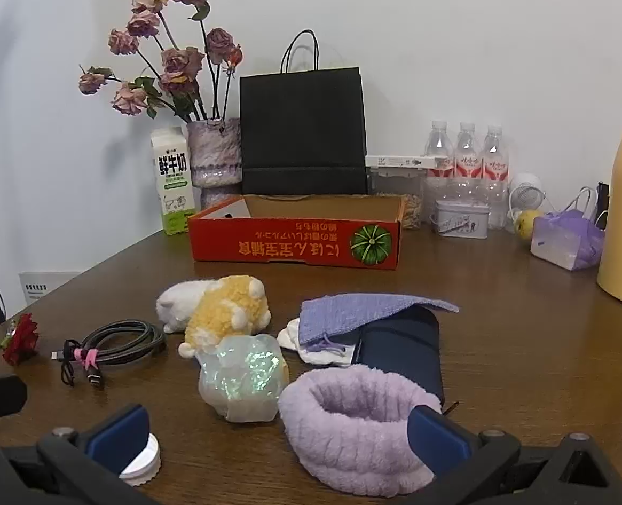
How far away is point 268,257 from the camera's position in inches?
23.50

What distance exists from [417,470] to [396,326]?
13.9 cm

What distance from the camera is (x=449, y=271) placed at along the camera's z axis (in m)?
0.554

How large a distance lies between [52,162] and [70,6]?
1.669ft

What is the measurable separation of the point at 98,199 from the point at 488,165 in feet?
3.344

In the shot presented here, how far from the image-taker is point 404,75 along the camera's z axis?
0.793 m

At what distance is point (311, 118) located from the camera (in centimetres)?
75.5

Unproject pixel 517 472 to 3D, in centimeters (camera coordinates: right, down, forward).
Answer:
(4.9, 4.7, 7.1)

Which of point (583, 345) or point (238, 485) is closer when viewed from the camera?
point (238, 485)

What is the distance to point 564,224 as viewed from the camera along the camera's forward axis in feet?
1.863

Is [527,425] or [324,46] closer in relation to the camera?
[527,425]

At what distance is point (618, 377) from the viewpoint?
0.923 ft

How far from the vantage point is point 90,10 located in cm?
86.1

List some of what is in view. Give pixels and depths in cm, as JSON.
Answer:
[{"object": "dark pouch", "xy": [396, 342], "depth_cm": 29.2}]

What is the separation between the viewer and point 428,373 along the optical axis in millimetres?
270

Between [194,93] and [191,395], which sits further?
[194,93]

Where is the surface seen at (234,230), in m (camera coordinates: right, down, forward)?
(-0.115, -0.035, 0.594)

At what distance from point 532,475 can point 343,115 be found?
0.736 m
